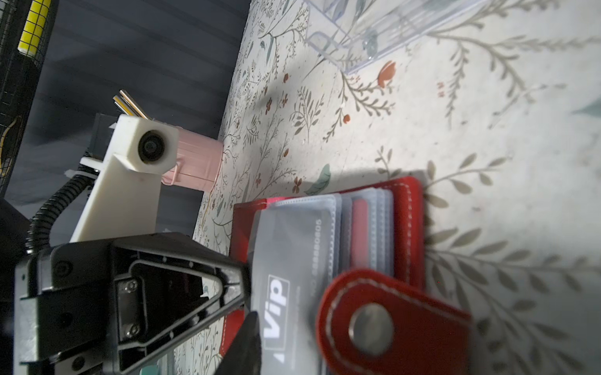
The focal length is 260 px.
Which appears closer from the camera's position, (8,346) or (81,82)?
(8,346)

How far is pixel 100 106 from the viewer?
1.674 ft

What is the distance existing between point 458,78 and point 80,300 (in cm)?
18.3

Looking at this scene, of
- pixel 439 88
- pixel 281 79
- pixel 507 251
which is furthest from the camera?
pixel 281 79

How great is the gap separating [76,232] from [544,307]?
196 millimetres

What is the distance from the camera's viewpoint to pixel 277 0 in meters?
0.30

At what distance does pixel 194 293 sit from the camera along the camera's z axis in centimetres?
15.6

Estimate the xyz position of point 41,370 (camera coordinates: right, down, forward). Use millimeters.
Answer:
(-117, 77, 121)

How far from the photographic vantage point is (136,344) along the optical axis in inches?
5.14

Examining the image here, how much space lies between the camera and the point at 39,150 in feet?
1.58

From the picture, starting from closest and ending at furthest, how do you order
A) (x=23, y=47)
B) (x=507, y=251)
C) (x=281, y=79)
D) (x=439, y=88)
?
(x=507, y=251)
(x=439, y=88)
(x=281, y=79)
(x=23, y=47)

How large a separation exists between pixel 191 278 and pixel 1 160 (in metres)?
0.45

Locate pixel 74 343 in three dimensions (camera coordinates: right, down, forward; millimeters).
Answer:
(-106, 68, 125)

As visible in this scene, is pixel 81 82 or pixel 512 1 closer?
pixel 512 1

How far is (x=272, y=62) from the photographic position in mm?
274

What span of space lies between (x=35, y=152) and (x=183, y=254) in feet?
1.82

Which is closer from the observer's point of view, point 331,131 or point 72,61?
point 331,131

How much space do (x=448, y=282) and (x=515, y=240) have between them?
2.0 centimetres

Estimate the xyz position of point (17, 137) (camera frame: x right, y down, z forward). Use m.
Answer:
(-0.432, -0.072, 0.398)

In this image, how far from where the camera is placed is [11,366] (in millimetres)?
128

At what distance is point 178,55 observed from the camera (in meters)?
0.56

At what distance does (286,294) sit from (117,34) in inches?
24.78

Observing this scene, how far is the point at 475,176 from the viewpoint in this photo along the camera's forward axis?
7.5 centimetres
